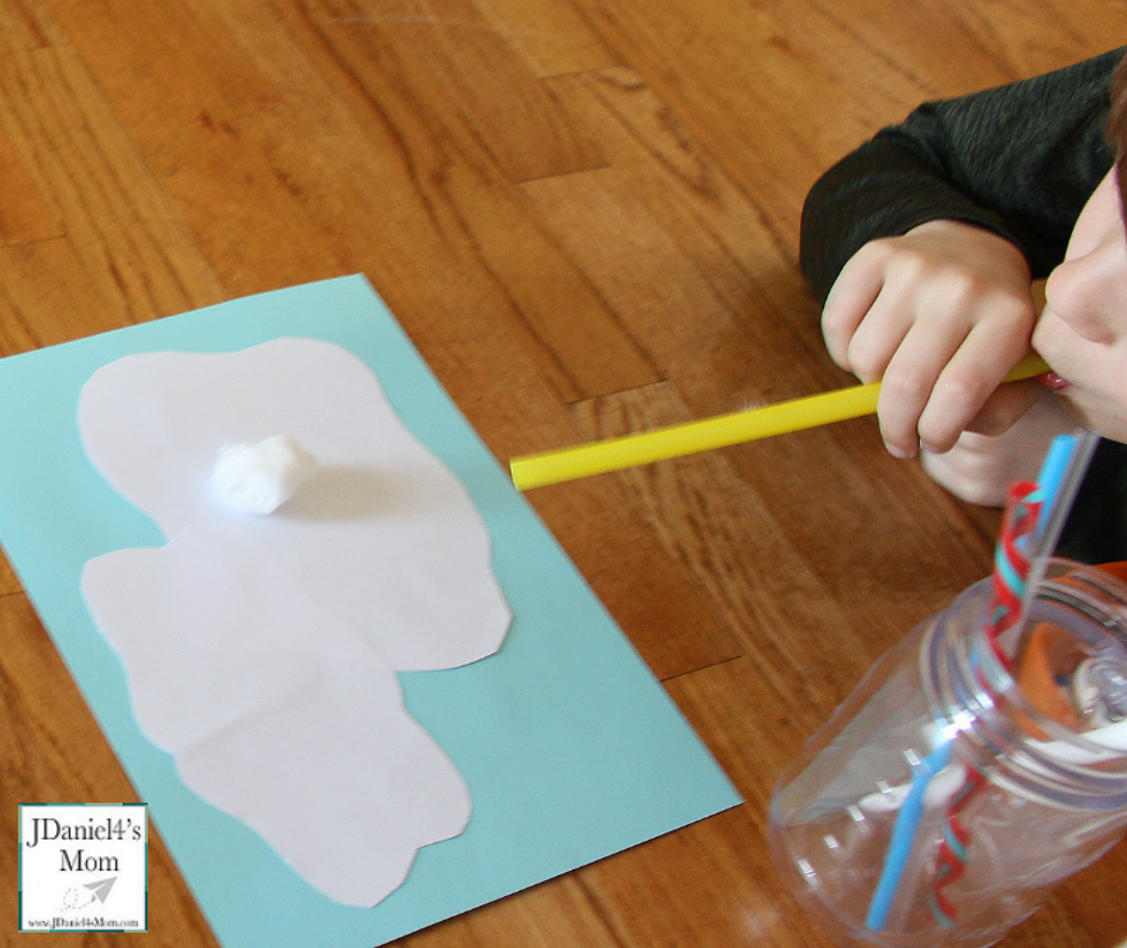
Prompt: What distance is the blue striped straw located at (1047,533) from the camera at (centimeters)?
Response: 49.1

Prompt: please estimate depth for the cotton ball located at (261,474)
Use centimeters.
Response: 61.6

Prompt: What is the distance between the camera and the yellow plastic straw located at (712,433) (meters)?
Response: 0.575

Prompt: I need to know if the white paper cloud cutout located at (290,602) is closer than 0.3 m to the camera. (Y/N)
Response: N

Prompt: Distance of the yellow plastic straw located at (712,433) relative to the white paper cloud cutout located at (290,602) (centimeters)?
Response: 15.7

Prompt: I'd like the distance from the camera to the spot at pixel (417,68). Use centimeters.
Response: 82.5

